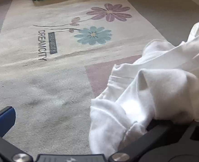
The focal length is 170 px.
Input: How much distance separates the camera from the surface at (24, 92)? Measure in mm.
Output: 225 mm
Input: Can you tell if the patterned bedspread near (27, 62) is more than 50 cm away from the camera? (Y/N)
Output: N
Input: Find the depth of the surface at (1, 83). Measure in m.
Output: 0.23 m
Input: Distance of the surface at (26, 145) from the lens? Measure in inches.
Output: 7 in
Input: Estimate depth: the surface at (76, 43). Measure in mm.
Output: 301 mm
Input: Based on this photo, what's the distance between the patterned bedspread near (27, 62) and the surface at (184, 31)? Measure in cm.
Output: 33 cm
